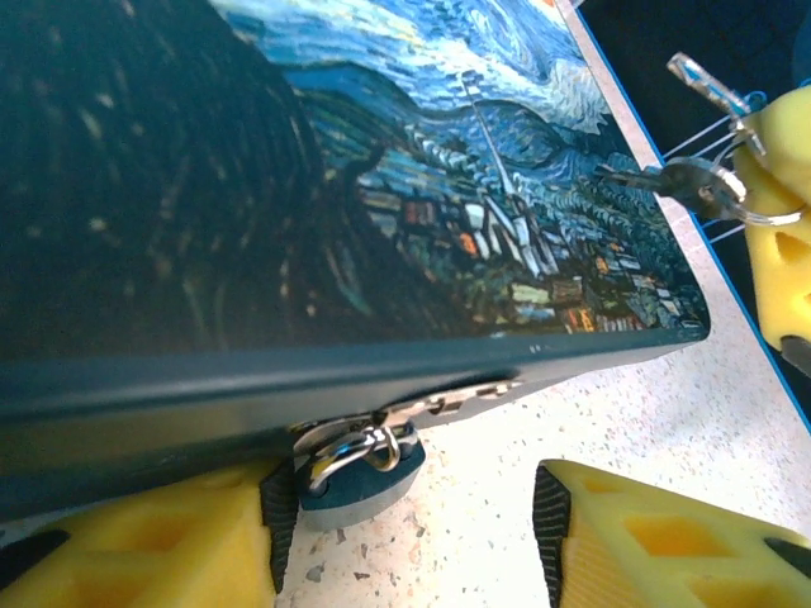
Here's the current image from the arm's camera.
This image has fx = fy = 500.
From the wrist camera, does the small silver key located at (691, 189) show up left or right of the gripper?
right
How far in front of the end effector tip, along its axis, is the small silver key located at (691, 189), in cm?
~2.1cm
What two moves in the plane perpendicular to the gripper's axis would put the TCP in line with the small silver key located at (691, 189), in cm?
4.9cm right, 5.1cm up
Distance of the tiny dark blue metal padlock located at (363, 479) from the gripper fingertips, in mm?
~9mm
